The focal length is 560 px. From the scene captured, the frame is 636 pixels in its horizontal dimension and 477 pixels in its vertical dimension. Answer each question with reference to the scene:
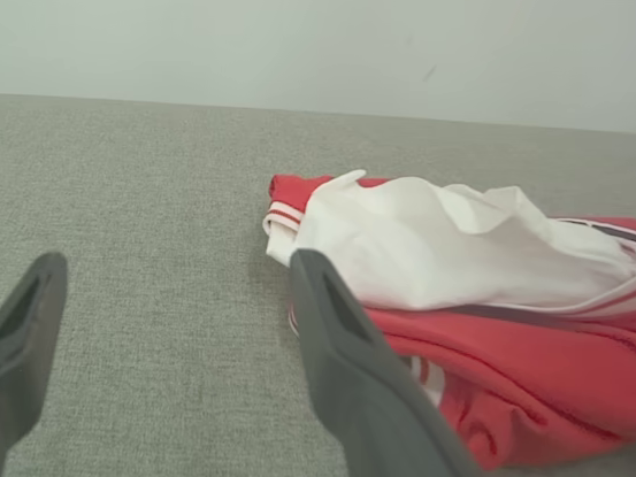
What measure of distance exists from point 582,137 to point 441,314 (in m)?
0.345

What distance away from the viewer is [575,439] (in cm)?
20.5

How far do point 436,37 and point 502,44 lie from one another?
7.4 centimetres

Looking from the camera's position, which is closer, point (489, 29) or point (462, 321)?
point (462, 321)

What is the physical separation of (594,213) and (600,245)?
16.0 cm

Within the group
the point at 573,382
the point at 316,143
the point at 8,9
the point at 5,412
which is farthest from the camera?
the point at 8,9

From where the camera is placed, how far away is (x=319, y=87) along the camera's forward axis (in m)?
0.668

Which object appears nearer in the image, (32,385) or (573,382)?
(32,385)

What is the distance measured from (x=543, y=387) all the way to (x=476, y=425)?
0.026 meters

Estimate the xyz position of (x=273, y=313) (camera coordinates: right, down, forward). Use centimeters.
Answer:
(-2.0, 3.3, 24.9)

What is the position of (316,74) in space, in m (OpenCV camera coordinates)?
(-0.003, -0.188, 0.659)

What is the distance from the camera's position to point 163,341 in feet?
0.736

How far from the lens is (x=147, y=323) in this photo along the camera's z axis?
23.0cm

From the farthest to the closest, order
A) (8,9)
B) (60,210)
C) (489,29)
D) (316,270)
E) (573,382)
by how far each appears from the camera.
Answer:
(489,29) → (8,9) → (60,210) → (573,382) → (316,270)

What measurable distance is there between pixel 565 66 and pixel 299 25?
304 millimetres

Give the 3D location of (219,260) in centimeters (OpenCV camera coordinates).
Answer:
(-4.8, 1.0, 27.2)

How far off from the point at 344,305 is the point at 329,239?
0.463 feet

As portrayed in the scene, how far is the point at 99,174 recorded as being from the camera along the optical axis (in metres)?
0.323

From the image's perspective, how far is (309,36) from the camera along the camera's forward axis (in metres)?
0.637

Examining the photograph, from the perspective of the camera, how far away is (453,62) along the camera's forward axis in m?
0.684

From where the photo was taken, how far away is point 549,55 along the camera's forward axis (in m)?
0.700

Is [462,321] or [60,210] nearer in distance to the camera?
[462,321]

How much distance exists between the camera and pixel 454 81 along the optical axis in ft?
2.281
